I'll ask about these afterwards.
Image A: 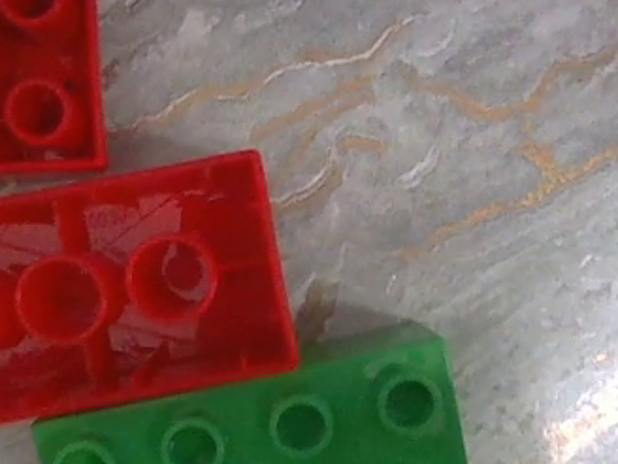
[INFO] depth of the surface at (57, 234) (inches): 4.5
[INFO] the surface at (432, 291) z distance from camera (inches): 5.1
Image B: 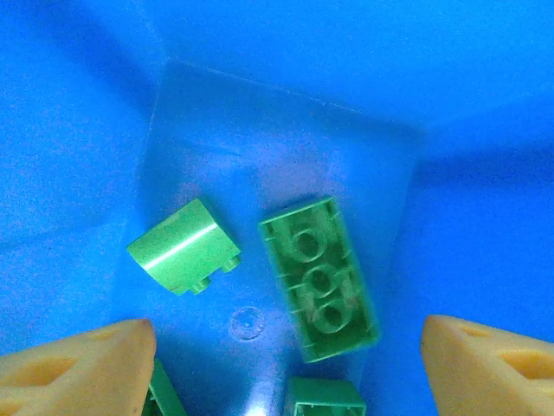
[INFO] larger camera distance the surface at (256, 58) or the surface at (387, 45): surface at (256, 58)
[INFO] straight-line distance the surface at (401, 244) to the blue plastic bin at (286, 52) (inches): 4.0
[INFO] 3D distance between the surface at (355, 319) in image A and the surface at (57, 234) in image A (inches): 2.0
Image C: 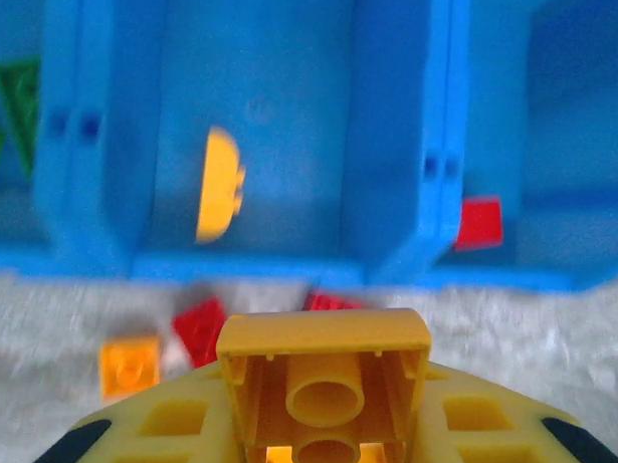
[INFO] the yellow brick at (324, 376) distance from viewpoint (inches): 2.5
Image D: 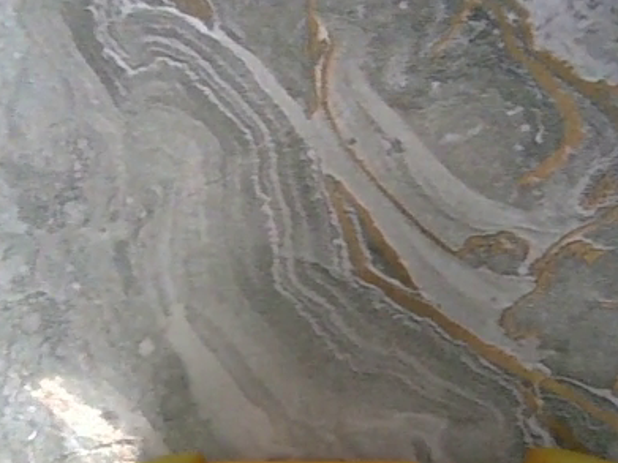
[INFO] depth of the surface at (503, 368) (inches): 3.6
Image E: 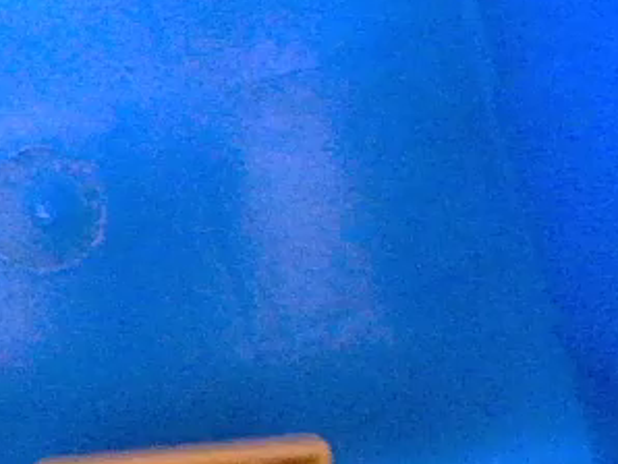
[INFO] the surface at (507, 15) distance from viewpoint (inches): 4.4
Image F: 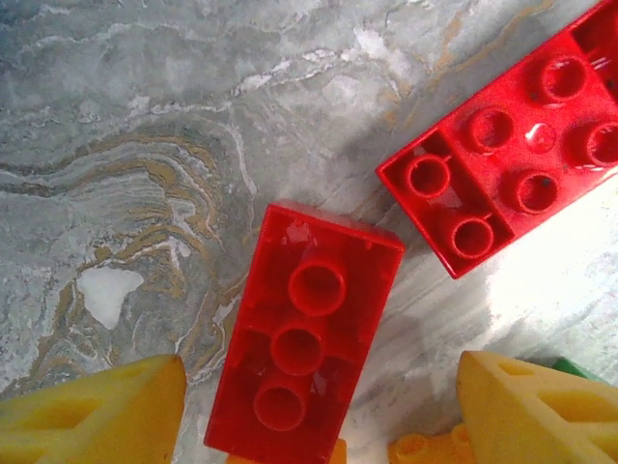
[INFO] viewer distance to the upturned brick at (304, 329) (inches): 3.5
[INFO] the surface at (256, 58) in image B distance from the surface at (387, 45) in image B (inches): 1.9
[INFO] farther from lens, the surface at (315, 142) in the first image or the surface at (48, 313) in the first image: surface at (315, 142) in the first image
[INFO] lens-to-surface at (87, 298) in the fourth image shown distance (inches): 4.0
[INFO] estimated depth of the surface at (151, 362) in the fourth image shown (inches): 3.9
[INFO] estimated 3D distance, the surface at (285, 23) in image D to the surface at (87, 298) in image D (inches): 2.1
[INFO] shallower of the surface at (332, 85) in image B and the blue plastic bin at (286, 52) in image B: blue plastic bin at (286, 52) in image B
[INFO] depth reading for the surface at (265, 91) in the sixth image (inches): 4.0
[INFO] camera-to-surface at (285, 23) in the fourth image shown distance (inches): 3.8
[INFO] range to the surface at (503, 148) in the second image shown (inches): 4.6
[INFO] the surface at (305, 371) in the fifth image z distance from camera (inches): 4.4
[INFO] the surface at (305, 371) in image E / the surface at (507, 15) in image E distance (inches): 2.1
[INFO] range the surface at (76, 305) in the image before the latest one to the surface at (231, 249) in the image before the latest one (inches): 0.9
